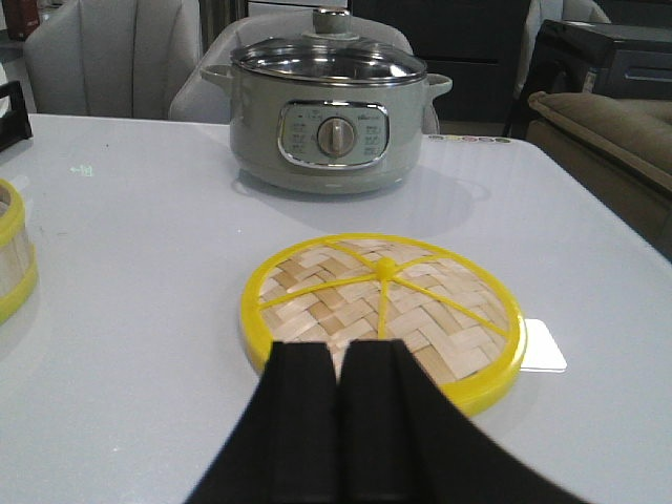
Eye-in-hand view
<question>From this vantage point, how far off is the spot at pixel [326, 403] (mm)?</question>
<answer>Roughly 93 millimeters.</answer>
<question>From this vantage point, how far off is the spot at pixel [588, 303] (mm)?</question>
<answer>Roughly 453 millimeters.</answer>
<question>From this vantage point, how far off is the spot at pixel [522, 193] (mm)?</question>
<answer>Roughly 669 millimeters.</answer>
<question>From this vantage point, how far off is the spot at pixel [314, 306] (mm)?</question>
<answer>Roughly 371 millimeters.</answer>
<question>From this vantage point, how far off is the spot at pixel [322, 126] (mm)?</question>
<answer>Roughly 540 millimeters.</answer>
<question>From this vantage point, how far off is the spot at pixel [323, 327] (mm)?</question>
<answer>Roughly 353 millimeters.</answer>
